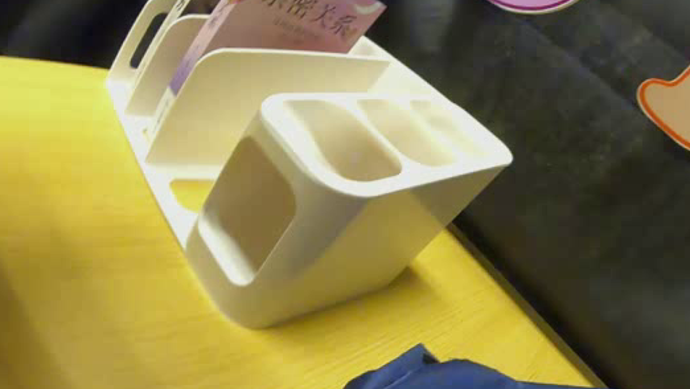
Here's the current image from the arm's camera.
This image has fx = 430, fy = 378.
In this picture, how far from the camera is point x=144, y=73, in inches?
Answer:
14.3
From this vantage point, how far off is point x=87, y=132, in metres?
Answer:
0.367
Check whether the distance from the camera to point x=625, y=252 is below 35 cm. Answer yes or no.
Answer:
No
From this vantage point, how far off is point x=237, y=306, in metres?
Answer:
0.286
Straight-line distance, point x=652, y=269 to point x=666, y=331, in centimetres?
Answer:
11.2
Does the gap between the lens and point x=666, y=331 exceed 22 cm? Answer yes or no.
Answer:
Yes
